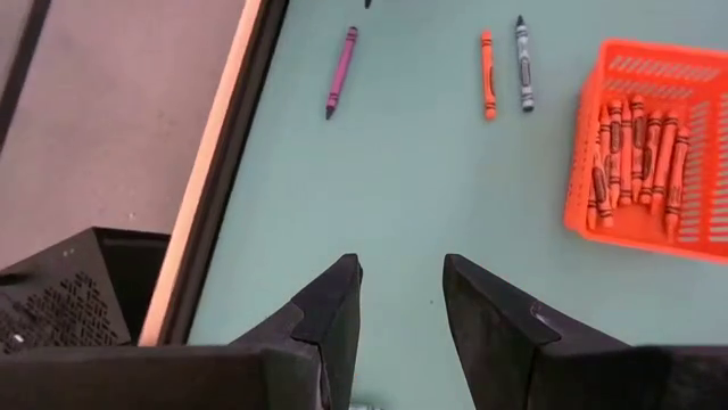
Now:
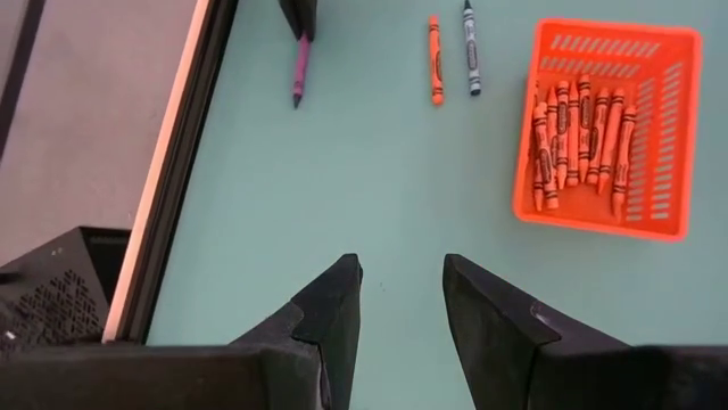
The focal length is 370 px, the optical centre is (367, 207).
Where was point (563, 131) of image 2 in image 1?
[616, 150]
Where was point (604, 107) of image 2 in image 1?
[657, 128]
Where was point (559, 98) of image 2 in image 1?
[611, 117]
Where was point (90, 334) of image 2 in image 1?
[101, 338]
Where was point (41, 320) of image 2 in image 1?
[49, 323]
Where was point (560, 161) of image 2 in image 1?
[613, 180]
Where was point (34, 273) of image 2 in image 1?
[43, 274]
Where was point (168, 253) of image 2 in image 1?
[210, 261]
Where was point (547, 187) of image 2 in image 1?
[602, 206]
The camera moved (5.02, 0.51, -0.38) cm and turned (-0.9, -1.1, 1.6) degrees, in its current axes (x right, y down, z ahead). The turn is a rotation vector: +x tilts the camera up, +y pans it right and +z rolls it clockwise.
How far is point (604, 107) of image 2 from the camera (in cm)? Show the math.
In image 1: (657, 128)
Lens distortion: small
Corrected for the turn = (657, 128) rotated by (0.9, 1.1, -1.6) degrees = (667, 112)
Shift in x = 667 − 604 = 63 px
Pixels from centre = 667 − 367 = 300 px
Depth = (focal length × move right − pixels from centre × move ahead) ÷ shift = (370 × 5.02 − 300 × (-0.38)) ÷ 63 = (1857.4 − (-114)) ÷ 63 = 1971.4 ÷ 63 = 31.3 cm
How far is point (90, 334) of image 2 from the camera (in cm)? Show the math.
In image 1: (101, 338)
Lens distortion: small
Corrected for the turn = (101, 338) rotated by (0.9, 1.1, -1.6) degrees = (117, 337)
Shift in x = 117 − 90 = 27 px
Pixels from centre = 117 − 367 = -250 px
Depth = (focal length × move right − pixels from centre × move ahead) ÷ shift = (370 × 5.02 − (-250) × (-0.38)) ÷ 27 = (1857.4 − 95) ÷ 27 = 1762.4 ÷ 27 = 65.3 cm
